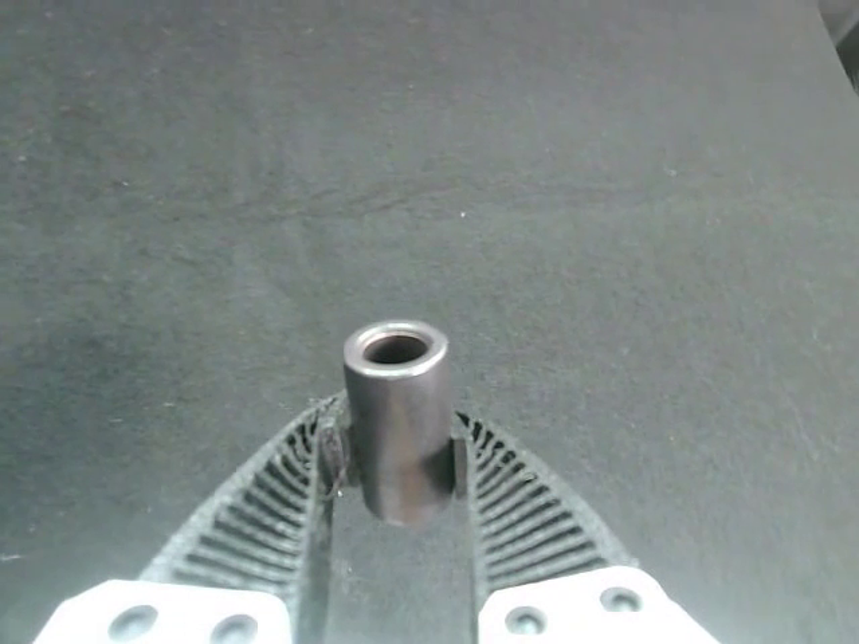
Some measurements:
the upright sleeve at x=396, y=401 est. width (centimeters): 2.0
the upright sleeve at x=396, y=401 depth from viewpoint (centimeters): 11.1
